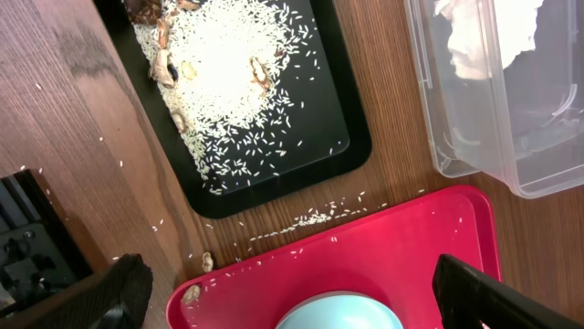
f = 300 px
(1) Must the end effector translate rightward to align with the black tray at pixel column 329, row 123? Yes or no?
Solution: yes
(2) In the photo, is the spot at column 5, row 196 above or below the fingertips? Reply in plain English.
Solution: In the photo, the spot at column 5, row 196 is above the fingertips.
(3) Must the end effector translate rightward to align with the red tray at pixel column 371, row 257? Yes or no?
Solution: yes
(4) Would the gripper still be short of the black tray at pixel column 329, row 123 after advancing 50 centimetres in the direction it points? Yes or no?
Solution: no
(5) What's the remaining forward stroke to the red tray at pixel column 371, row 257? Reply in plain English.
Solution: Looking down the gripper's axis, the fingertips are behind the red tray at pixel column 371, row 257 by 21.0 centimetres.
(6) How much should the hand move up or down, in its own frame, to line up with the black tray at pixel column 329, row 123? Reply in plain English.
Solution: The gripper's vertical error to the black tray at pixel column 329, row 123, expressed in its own frame, is 2.9 centimetres down.
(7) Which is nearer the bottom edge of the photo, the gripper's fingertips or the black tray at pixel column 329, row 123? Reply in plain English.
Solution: The gripper's fingertips are closer to the bottom edge than the black tray at pixel column 329, row 123.
